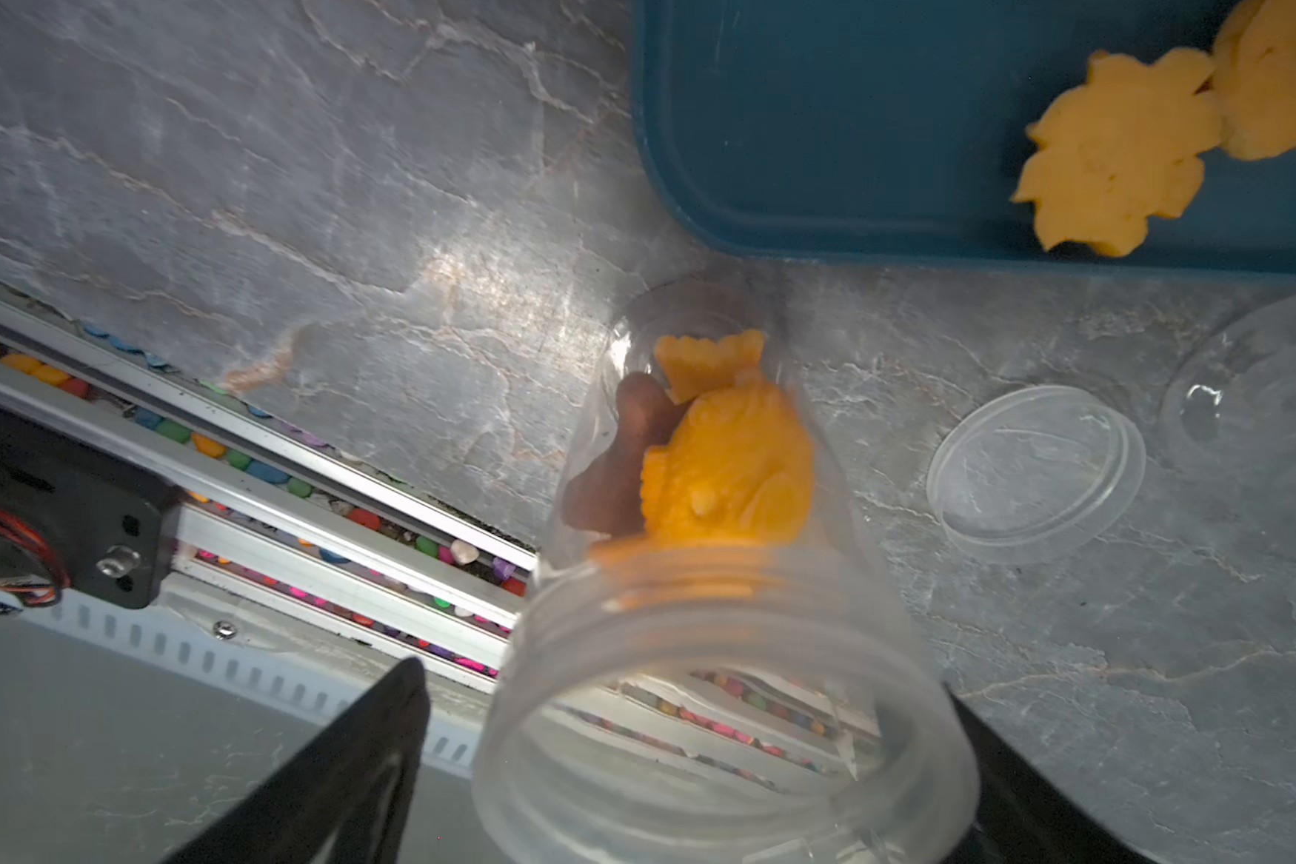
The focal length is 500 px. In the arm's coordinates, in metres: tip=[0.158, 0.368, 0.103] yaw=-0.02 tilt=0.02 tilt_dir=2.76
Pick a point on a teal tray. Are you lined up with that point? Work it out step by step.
Teal tray: pixel (838, 103)
Where the gripper would land: (660, 431)
Offset right in the picture ~ 0.046 m
Offset up in the picture ~ 0.096 m
Picture right, in the arm's axes = (cos(yaw), sin(yaw)) = (cos(-0.02), sin(-0.02)) = (1.000, -0.020)
Picture up, in the arm's axes = (-sin(yaw), cos(yaw)) = (0.020, 1.000)
Move = offset right * picture right + offset up * picture up = 0.046 * (1.000, -0.020) + 0.096 * (0.020, 1.000) = (0.048, 0.095) m
Goal = tip + move = (0.158, 0.368) + (0.048, 0.095) = (0.206, 0.463) m
Distance to move = sqrt(0.048**2 + 0.095**2) = 0.106 m
Lined up (within 0.02 m)? 0.106 >= 0.02, so no
